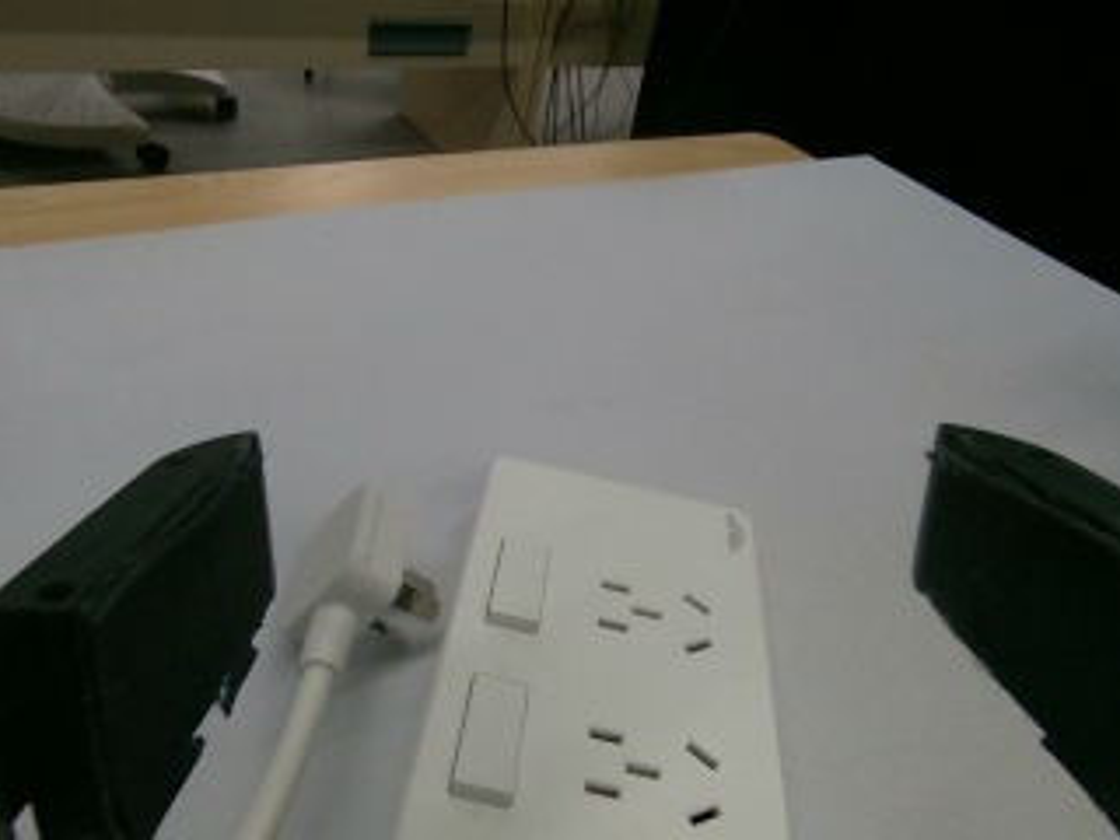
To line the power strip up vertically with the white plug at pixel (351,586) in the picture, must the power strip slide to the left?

yes

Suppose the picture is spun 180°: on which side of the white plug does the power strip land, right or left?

left

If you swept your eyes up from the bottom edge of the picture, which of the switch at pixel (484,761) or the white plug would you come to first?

the switch

